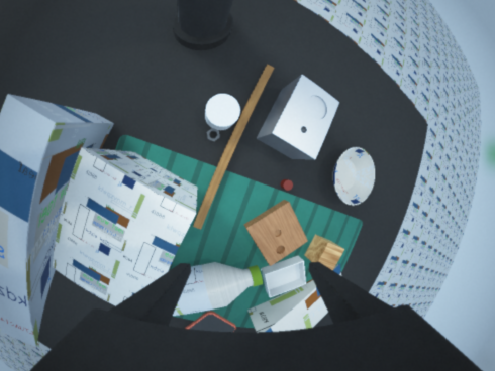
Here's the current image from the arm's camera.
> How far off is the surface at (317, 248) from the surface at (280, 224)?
8 cm.
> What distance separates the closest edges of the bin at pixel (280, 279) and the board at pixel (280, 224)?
1 cm.
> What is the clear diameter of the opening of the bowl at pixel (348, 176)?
9 cm.
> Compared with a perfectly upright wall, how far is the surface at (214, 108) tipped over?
90°.
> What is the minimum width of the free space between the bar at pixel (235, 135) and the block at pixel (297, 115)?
2 cm.
